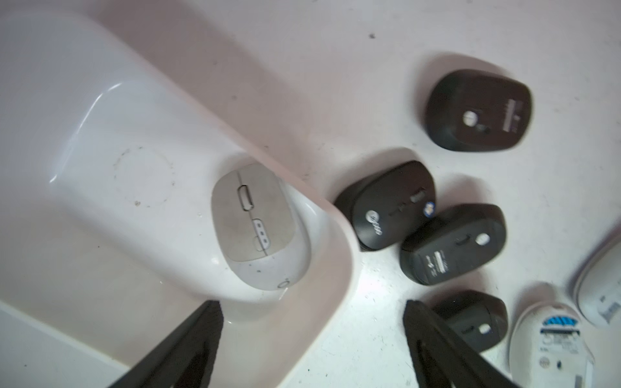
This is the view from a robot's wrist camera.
The approach depth from the fingertips to the black mouse located at (x=386, y=205) is about 9.2 cm.
For alignment with the black mouse located at (x=386, y=205), the direction of travel is right.
